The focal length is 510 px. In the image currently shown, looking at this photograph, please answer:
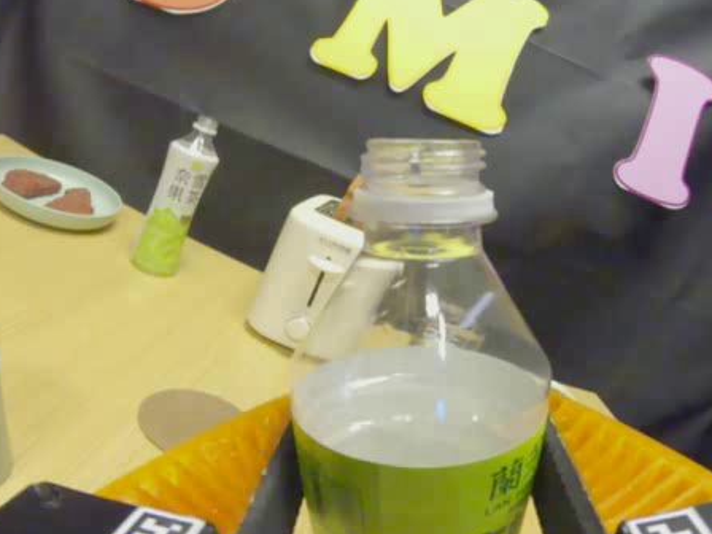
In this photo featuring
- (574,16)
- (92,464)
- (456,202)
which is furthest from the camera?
(574,16)

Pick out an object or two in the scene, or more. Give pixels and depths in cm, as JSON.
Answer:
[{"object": "round brown coaster", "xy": [186, 415], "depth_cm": 38.2}, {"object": "small green-and-white bottle", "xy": [177, 199], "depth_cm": 57.2}, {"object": "white toaster", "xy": [318, 277], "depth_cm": 51.4}]

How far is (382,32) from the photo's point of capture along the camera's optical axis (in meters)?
0.731

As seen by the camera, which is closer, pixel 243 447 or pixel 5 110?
pixel 243 447

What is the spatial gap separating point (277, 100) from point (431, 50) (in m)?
0.262

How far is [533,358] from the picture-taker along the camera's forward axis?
4.38 inches

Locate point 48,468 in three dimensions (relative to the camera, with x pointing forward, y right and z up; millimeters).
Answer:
(253, -197, -153)

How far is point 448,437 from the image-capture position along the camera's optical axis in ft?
0.319

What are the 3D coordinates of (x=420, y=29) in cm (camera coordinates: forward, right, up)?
(72.7, 9.5, 43.0)

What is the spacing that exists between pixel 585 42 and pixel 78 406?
0.894 m

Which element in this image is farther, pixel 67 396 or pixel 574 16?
pixel 574 16

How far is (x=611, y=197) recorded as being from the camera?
0.758m

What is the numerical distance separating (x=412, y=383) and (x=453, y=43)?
30.45 inches

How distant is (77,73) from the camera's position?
74.6 cm

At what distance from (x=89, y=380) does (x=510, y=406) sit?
36.7 centimetres

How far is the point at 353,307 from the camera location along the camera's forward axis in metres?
0.112

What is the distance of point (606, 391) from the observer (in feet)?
2.723

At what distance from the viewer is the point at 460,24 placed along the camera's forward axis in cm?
72.3
